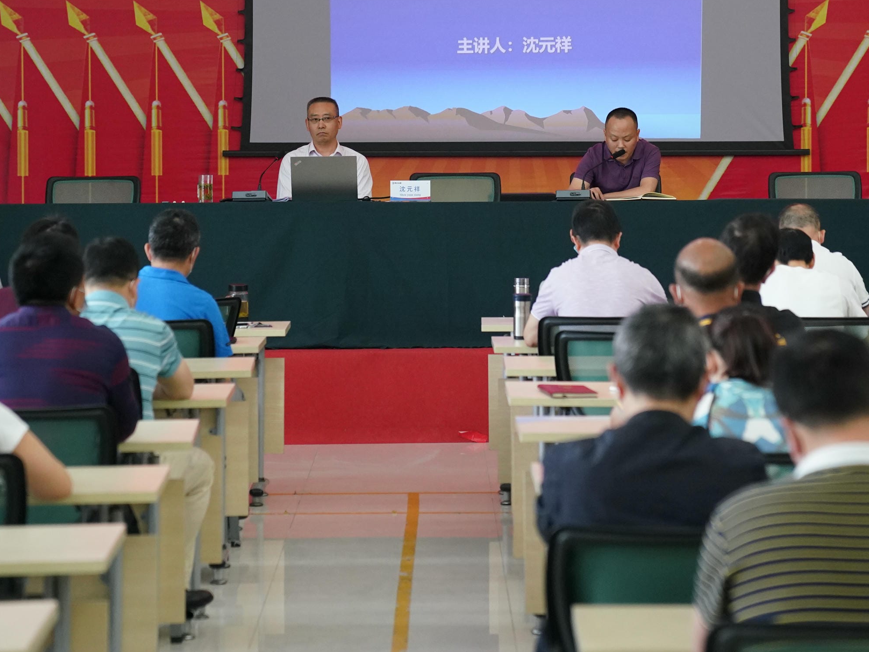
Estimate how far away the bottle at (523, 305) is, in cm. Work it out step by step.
Endpoints: (523, 277), (521, 340)
Physical size ≈ 25.0 cm
Size in the image = √((523 - 521)² + (340 - 277)²) = 63 px
Focal length ≈ 3380 px
Depth = focal length × physical size / size in the image = 3380 × 25.0 / 63 = 1341.3 cm
